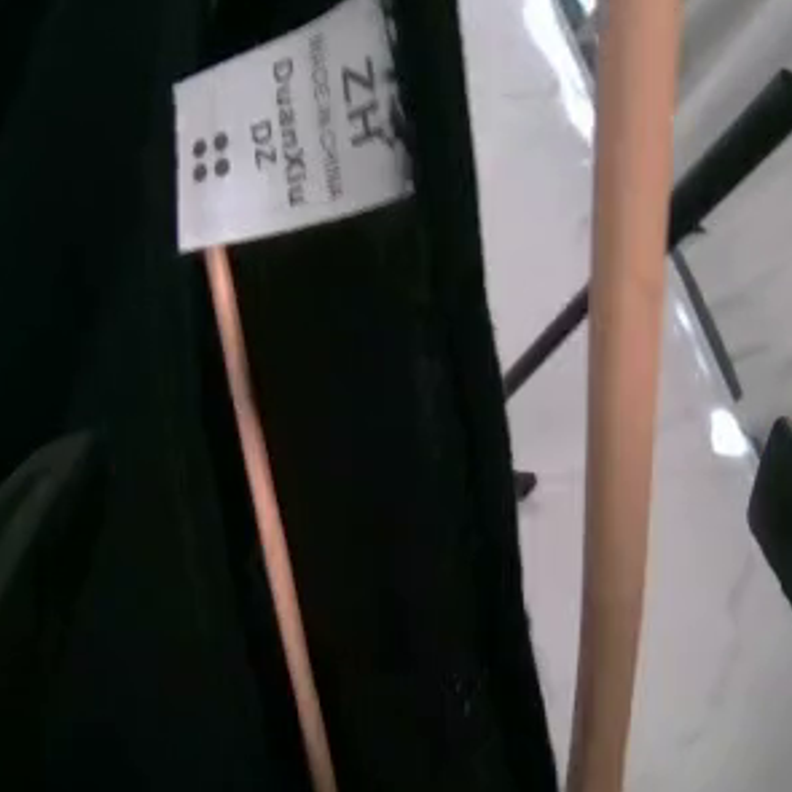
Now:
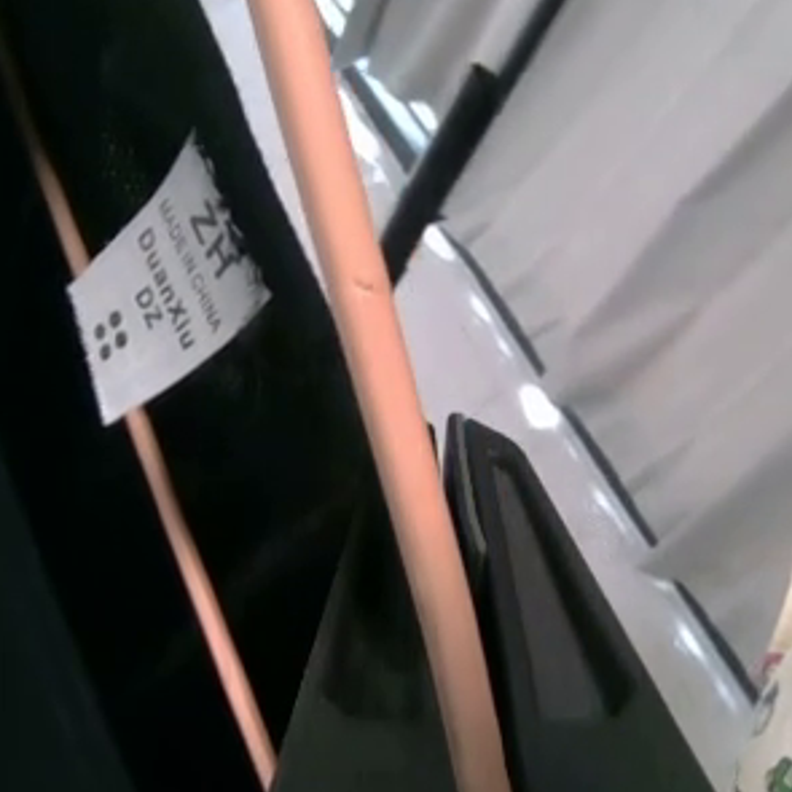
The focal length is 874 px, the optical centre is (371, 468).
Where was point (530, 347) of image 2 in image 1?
[729, 368]
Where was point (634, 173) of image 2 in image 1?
out of view
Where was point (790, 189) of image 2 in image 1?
out of view
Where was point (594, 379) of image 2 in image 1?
out of view
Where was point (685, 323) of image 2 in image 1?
out of view
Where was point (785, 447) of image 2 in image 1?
out of view
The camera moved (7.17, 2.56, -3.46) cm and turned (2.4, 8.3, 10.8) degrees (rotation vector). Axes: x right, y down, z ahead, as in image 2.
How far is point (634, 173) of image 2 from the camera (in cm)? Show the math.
Same point in image 1: out of view, so can't triangulate
Depth: about 151.6 cm
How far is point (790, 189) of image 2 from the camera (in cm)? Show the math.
Same point in image 1: out of view, so can't triangulate
Depth: about 132.8 cm
